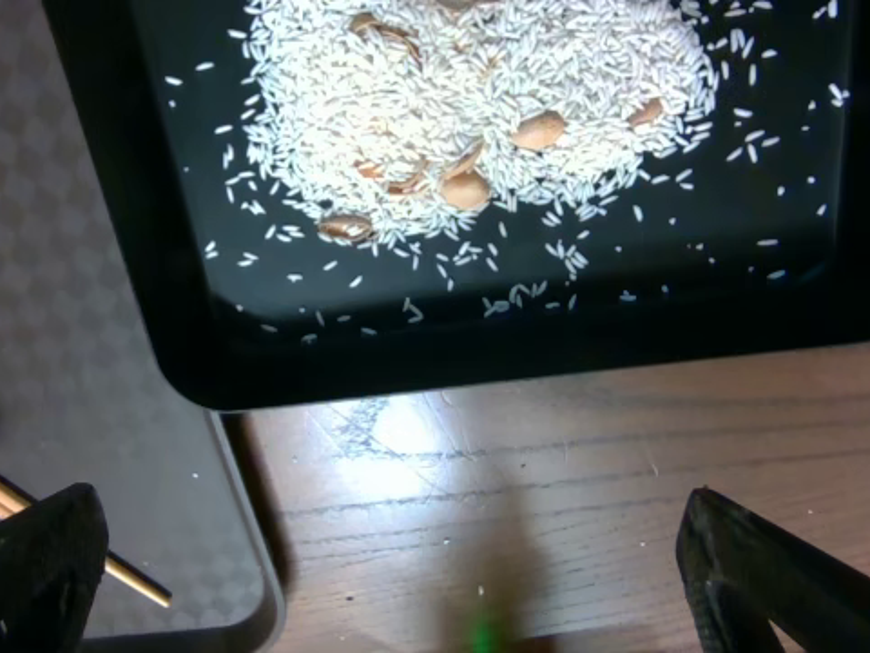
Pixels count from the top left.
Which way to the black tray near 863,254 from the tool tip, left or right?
Pretty sure it's right.
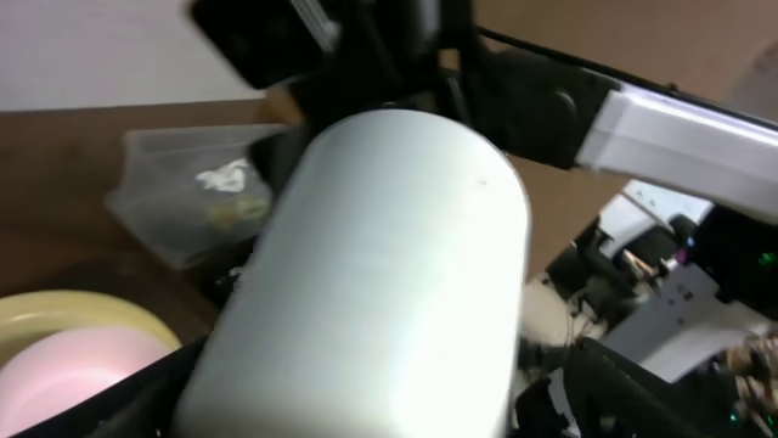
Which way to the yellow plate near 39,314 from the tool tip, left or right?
Pretty sure it's left.
